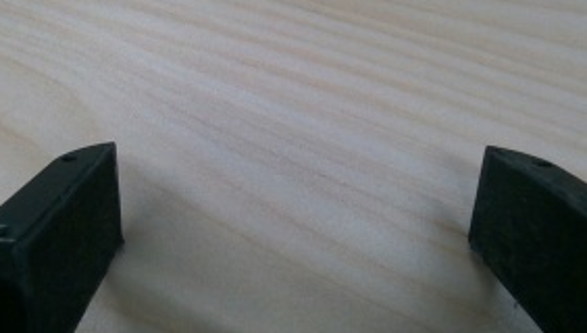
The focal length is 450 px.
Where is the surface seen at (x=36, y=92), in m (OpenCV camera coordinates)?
(-0.069, -0.020, 0.114)

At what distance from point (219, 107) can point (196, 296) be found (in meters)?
0.05

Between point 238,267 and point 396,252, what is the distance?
0.04m

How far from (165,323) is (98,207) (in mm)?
31

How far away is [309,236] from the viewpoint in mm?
104

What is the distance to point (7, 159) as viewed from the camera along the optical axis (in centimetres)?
10.5

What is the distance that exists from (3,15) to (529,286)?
147mm

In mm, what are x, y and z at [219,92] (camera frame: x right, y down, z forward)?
(-20, -20, 119)

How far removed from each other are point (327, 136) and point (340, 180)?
0.040 feet

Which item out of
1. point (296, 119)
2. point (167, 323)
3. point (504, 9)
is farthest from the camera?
point (504, 9)

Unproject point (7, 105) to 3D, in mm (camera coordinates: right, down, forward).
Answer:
(-76, -16, 112)

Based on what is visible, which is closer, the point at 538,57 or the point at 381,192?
the point at 381,192

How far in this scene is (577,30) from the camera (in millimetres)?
137

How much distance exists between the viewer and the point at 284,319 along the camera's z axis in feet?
0.32

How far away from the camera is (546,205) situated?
74 mm

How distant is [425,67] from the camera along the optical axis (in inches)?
5.01

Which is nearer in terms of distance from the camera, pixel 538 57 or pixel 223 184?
pixel 223 184

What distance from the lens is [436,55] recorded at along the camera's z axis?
5.10 inches

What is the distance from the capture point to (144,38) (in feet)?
0.41

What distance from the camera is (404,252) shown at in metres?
0.10

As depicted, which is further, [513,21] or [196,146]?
[513,21]

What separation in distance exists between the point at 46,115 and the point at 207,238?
5.4 centimetres

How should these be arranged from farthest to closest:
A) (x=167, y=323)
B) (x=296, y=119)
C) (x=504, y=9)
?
1. (x=504, y=9)
2. (x=296, y=119)
3. (x=167, y=323)
